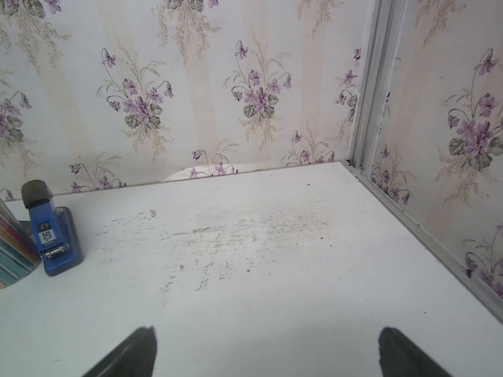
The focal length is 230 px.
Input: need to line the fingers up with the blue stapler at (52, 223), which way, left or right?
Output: Left
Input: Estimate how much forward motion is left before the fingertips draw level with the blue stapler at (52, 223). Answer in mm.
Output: 184 mm
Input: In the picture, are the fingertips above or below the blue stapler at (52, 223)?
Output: Below
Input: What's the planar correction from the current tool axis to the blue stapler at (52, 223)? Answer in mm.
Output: 259 mm left, 57 mm down
